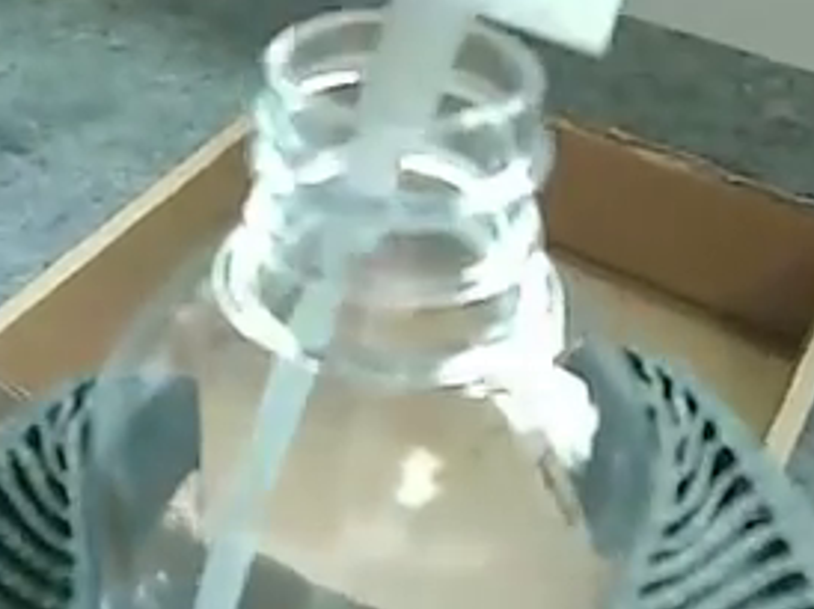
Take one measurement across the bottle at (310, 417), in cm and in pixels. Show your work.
Actual size ≈ 4.3 cm
Endpoints: (87, 417), (643, 417)
Size in the image = 643 - 87 = 556 px
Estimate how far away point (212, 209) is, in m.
0.333
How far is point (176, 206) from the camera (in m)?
0.321
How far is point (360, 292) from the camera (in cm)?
9.5
